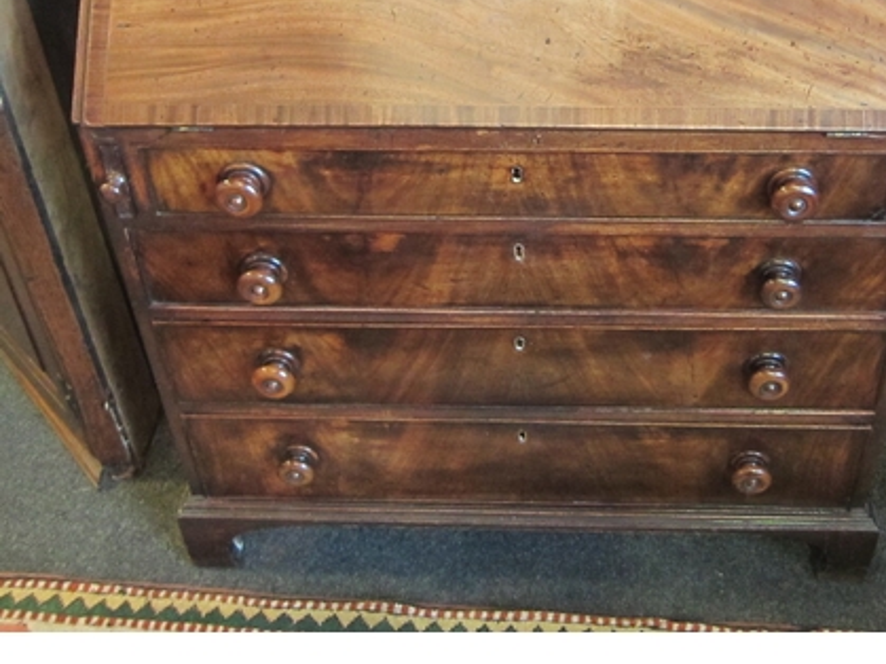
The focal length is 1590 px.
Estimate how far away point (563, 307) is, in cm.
187.9
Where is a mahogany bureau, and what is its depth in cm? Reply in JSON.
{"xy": [527, 117], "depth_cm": 171.7}
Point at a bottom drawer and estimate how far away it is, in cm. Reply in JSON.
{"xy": [527, 459], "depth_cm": 203.6}
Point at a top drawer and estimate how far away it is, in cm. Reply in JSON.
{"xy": [527, 187], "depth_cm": 177.5}
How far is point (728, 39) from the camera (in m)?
1.74
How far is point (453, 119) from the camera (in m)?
1.72
